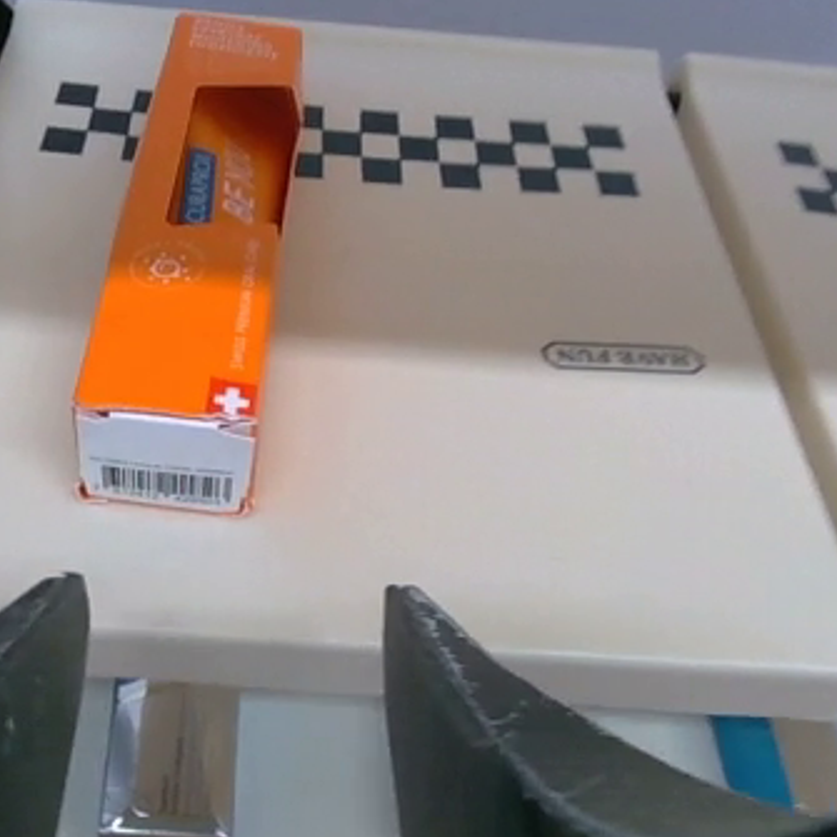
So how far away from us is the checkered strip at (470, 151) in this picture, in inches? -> 12.1 in.
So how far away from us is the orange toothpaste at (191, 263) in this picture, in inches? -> 8.5 in.
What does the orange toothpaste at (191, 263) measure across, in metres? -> 0.037 m.
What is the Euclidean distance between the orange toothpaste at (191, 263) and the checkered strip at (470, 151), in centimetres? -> 13.3 cm.
